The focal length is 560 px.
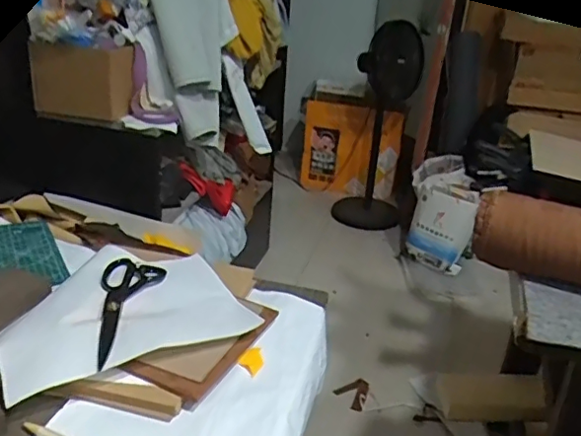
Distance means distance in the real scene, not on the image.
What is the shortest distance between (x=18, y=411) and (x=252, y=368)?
249mm

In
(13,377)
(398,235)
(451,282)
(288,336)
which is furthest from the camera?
(398,235)

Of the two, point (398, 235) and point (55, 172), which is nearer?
point (55, 172)

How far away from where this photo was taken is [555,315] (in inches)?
30.64

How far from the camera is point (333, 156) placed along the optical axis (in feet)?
9.463

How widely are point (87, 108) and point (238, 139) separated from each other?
576 mm

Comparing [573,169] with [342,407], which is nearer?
[573,169]

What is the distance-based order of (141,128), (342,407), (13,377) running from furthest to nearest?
(342,407) → (141,128) → (13,377)

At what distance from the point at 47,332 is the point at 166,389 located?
0.519 ft

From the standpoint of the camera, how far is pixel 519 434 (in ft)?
4.462

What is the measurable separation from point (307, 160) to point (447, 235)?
3.314 feet

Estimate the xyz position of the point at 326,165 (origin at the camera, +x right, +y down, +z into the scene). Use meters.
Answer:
(0.187, -0.271, 2.887)

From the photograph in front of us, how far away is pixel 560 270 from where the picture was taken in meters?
0.827

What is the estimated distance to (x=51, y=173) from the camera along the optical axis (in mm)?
1312

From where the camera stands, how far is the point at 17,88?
1241 mm

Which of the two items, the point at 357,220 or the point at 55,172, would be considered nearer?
the point at 55,172

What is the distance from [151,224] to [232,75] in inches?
20.30

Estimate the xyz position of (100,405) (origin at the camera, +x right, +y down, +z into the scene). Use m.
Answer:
(-0.200, 0.197, 0.590)

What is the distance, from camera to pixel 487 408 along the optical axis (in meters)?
1.332

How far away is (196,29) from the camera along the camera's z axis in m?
1.320

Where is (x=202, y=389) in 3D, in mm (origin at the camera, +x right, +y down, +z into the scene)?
(-94, 182, 600)

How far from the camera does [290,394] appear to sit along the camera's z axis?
2.064 ft
